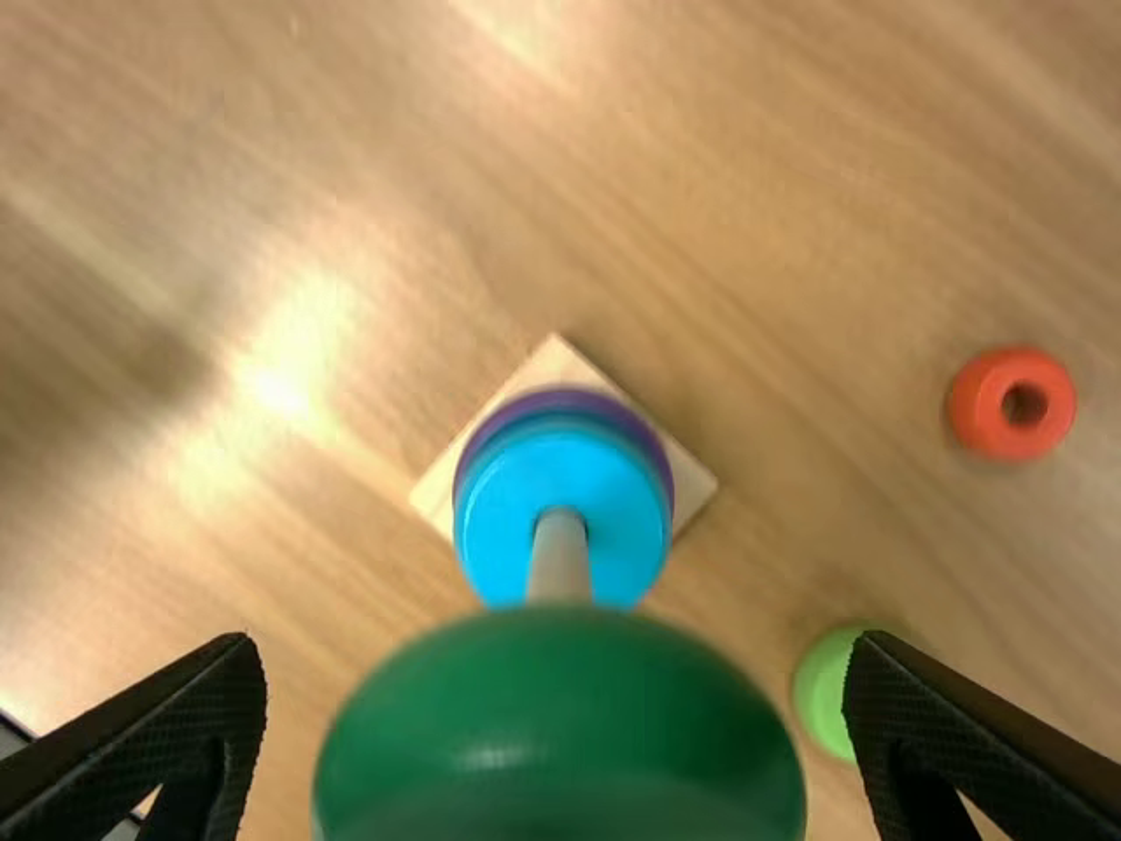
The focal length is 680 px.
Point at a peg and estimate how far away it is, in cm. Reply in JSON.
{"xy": [557, 558], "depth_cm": 15.9}
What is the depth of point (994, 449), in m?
0.251
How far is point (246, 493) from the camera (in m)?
0.273
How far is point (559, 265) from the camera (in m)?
0.264
